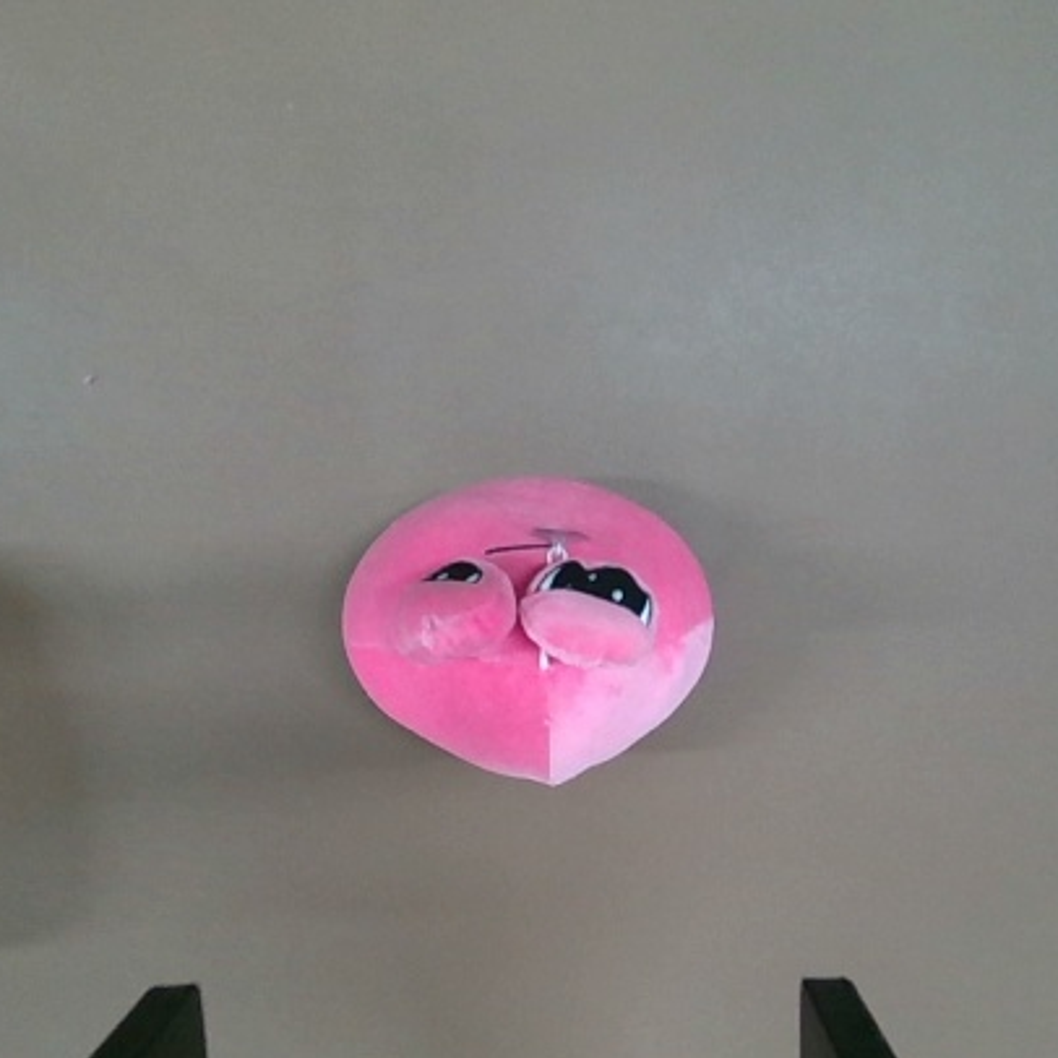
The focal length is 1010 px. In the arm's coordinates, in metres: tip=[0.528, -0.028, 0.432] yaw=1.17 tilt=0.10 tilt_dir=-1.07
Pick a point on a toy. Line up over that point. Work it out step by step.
Toy: pixel (532, 629)
Where the gripper would land: (577, 655)
Error right in the picture ≈ -0.018 m
Error up in the picture ≈ 0.010 m
Picture right, in the arm's axes = (cos(yaw), sin(yaw)) = (cos(1.17), sin(1.17)) = (0.390, 0.921)
Picture up, in the arm's axes = (-sin(yaw), cos(yaw)) = (-0.921, 0.390)
Move = error right × picture right + error up × picture up = -0.018 × (0.390, 0.921) + 0.010 × (-0.921, 0.390) = (-0.016, -0.013) m
Goal = tip + move = (0.528, -0.028) + (-0.016, -0.013) = (0.512, -0.041) m
Length of the move = √((-0.016)² + (-0.013)²) = 0.021 m
Already lined up (within 0.02 m)? 0.021 ≥ 0.02, so no
